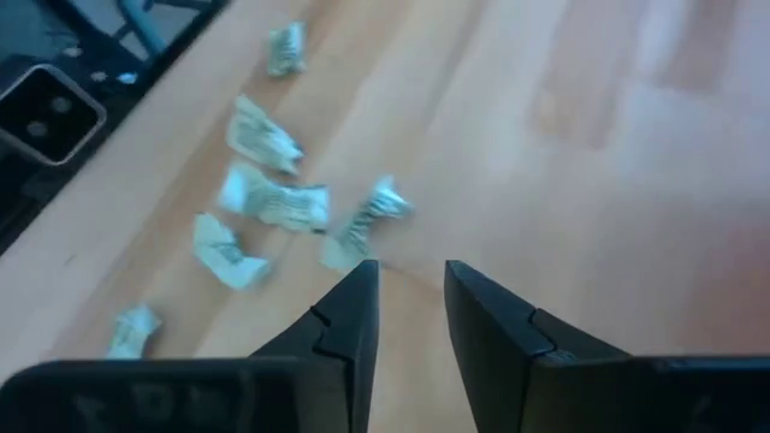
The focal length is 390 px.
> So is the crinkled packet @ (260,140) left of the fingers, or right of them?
left
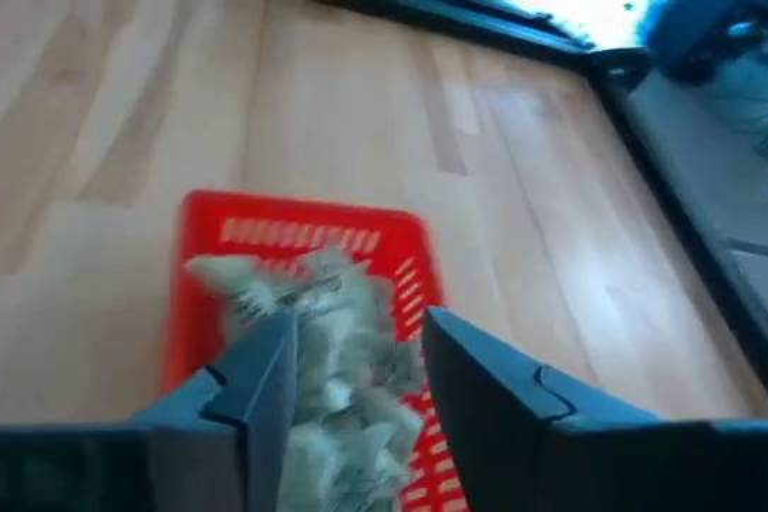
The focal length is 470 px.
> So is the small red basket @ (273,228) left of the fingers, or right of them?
left
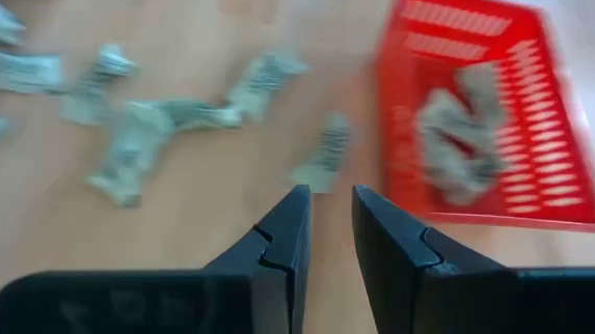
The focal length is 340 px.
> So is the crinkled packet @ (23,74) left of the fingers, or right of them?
left
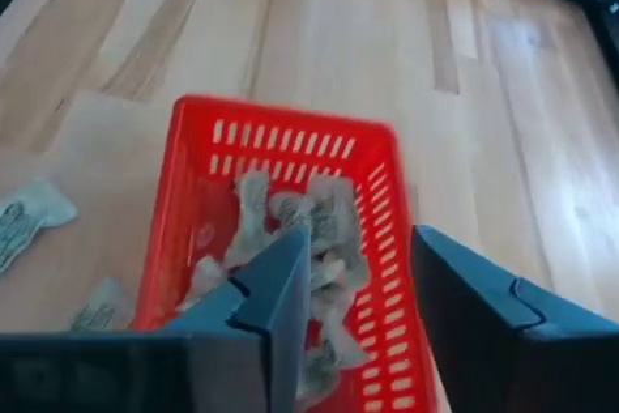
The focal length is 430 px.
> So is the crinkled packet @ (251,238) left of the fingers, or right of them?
left
